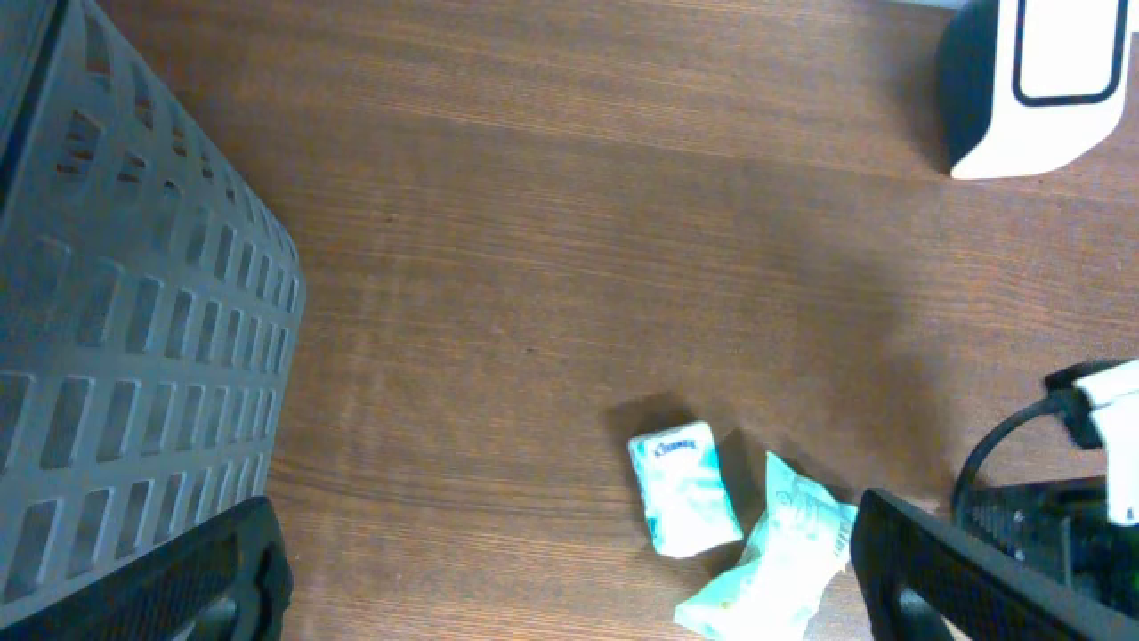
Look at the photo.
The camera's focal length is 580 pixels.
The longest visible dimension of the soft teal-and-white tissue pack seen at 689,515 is 75 mm.
